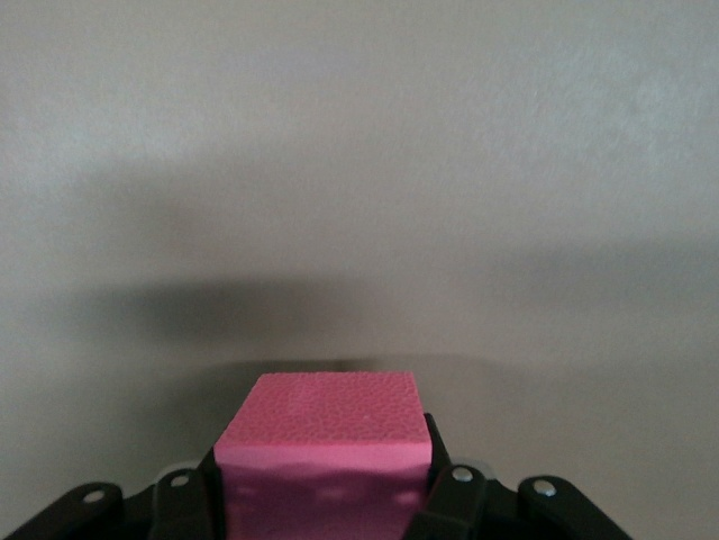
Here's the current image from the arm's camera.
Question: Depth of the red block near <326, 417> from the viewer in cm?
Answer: around 13.0 cm

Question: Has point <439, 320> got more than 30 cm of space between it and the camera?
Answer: no

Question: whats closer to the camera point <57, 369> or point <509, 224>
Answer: point <509, 224>

